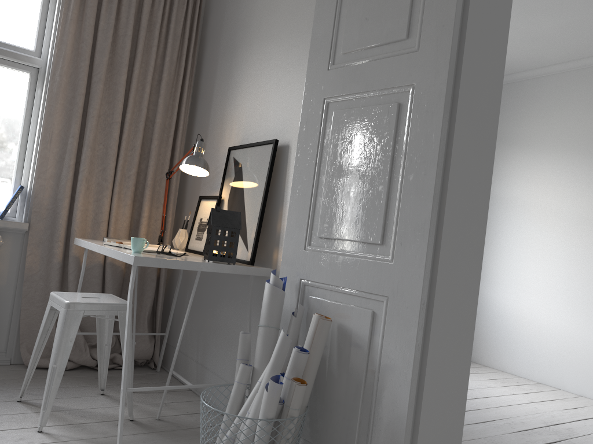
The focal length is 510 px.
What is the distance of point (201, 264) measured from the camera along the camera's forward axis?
215 centimetres

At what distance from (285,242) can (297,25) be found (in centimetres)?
115

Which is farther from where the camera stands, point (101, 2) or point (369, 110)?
point (101, 2)

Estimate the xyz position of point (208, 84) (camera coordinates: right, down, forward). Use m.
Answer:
(-0.58, -0.89, 3.35)

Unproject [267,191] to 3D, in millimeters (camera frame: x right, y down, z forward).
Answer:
(-139, -139, 2441)

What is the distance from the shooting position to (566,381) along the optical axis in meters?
4.20

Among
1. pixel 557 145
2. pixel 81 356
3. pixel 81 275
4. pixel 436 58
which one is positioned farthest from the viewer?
pixel 557 145

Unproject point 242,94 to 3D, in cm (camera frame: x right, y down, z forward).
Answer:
(-31, -72, 293)

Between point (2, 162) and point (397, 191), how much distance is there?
246 centimetres

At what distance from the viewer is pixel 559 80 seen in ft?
15.1

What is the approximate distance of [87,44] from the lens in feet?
9.94

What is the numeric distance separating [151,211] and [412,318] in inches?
84.1

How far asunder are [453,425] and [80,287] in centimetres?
205

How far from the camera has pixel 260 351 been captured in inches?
74.4

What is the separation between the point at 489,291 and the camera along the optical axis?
4.88 m

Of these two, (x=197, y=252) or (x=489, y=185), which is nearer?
(x=489, y=185)

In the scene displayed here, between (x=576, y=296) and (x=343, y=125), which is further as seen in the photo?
(x=576, y=296)

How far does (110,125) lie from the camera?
10.3 feet

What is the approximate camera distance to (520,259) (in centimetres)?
466

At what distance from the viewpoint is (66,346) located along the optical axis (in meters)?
2.19

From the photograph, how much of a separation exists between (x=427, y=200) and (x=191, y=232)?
1681 millimetres

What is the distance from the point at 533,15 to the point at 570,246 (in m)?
1.90

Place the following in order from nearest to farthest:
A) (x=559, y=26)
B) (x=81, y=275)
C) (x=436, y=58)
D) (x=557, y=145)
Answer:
(x=436, y=58)
(x=81, y=275)
(x=559, y=26)
(x=557, y=145)
